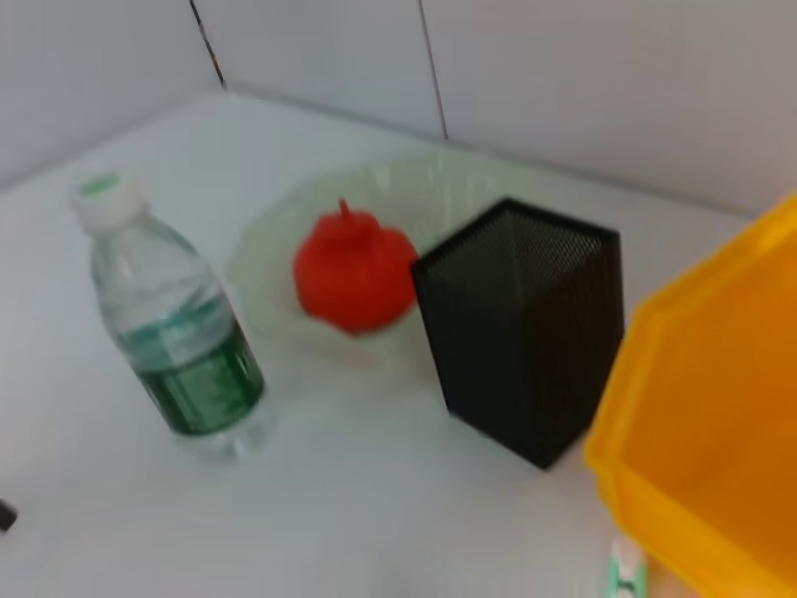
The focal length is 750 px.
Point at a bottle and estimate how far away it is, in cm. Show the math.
Location: (176, 329)
Opposite edges: (88, 181), (240, 435)
Size in pixels = sqrt((240 - 88)^2 + (435 - 181)^2) = 296 px
Physical size ≈ 16.0 cm
Distance = focal length * physical size / size in pixels = 750 * 16.0 / 296 = 40.5 cm
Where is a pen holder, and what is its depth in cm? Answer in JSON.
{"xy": [523, 329], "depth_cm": 32.3}
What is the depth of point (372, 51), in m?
0.710
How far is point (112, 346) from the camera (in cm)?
55.6
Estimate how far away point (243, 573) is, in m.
0.374
